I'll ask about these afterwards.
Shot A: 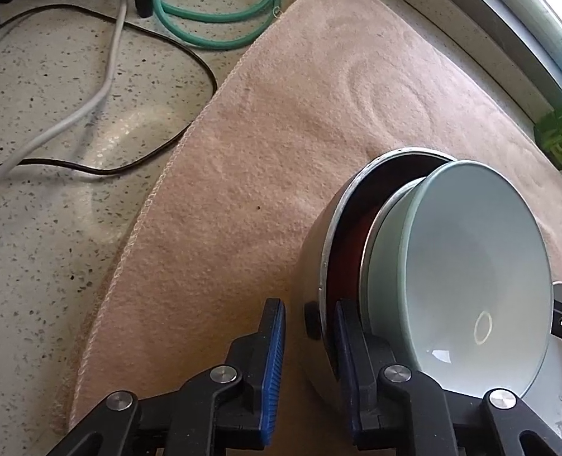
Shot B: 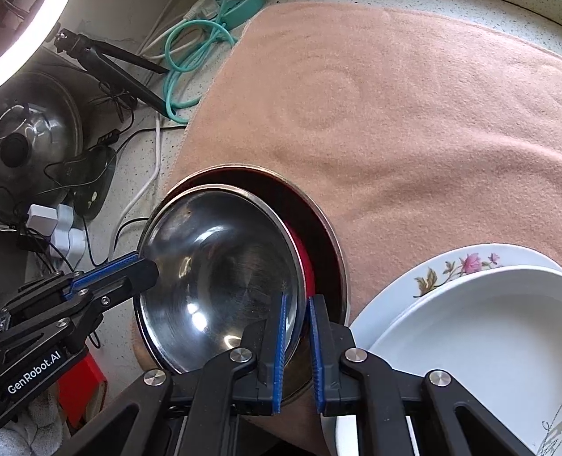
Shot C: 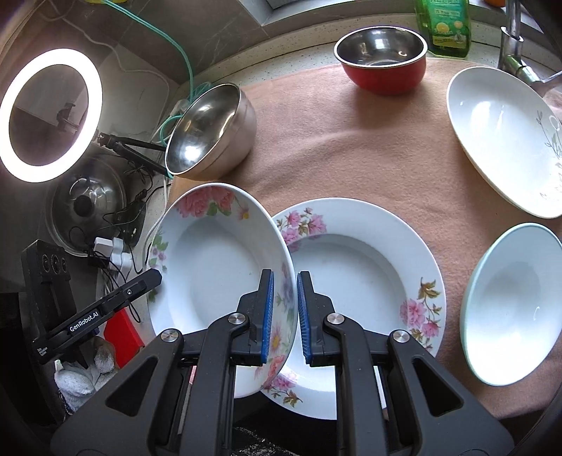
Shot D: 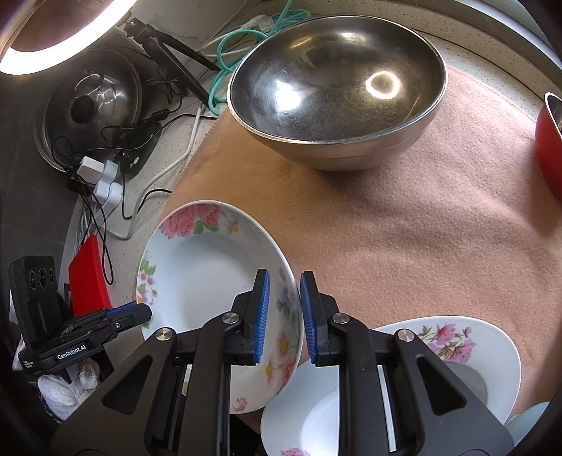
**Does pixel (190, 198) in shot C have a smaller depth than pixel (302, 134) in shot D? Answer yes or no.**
no

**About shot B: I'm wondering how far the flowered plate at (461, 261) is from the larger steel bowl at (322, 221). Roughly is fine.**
9cm

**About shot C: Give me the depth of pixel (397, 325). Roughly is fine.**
14cm

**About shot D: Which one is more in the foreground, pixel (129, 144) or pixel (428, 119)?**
pixel (428, 119)

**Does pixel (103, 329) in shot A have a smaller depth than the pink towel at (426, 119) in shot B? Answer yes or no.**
yes

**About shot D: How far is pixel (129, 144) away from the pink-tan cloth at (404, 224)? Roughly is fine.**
49cm

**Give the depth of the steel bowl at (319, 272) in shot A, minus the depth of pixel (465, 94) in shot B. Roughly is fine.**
-5cm

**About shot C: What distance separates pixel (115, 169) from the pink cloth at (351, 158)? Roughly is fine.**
67cm

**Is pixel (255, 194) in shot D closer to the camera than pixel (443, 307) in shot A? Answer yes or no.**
no

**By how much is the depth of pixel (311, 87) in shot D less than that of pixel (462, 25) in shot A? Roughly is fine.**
25cm

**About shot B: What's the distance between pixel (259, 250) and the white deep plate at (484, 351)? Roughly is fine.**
15cm

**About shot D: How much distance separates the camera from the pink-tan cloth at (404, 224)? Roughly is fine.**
13cm

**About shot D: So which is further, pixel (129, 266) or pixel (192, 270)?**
pixel (129, 266)

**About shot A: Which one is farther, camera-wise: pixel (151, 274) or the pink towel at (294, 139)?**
the pink towel at (294, 139)

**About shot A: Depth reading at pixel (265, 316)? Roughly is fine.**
11cm

